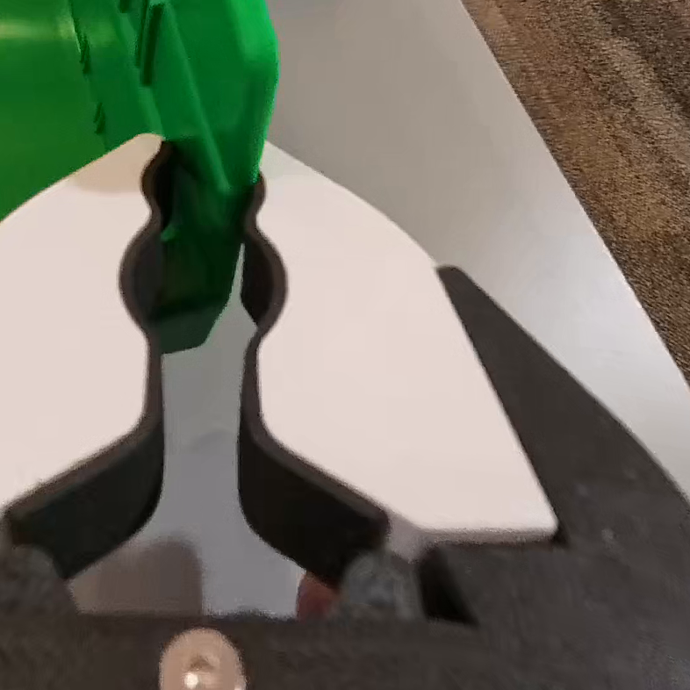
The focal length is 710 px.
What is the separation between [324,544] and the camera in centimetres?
7.9

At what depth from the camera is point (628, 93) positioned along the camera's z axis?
1295mm

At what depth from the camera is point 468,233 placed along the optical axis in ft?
0.719

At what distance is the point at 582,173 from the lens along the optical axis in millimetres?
1195

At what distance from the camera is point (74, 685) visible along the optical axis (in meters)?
0.054

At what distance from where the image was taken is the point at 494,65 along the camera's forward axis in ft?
0.815

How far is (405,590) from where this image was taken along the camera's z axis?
67 millimetres

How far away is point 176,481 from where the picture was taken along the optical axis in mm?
171
